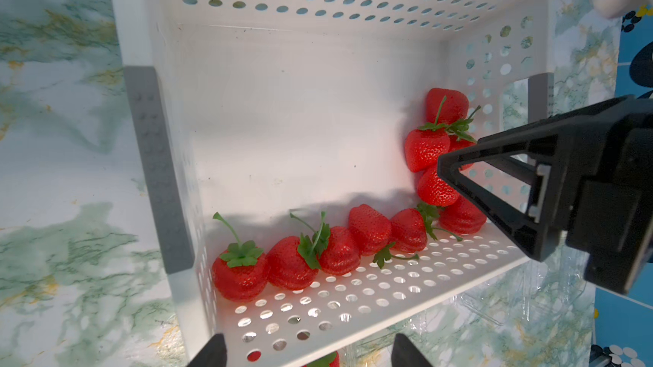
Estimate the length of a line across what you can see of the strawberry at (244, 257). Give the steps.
True span: about 3.4 cm
Endpoints: (218, 256), (267, 258)
Span in pixels = sqrt((267 - 218)^2 + (258 - 256)^2) = 49 px
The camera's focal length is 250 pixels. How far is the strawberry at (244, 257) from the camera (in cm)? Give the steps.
Depth = focal length * true span / span in pixels = 250 * 3.4 / 49 = 17.3 cm
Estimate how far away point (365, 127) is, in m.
0.238
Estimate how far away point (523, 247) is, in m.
0.143
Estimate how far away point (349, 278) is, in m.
0.212
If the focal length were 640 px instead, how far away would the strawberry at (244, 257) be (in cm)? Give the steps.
Depth = focal length * true span / span in pixels = 640 * 3.4 / 49 = 44.4 cm
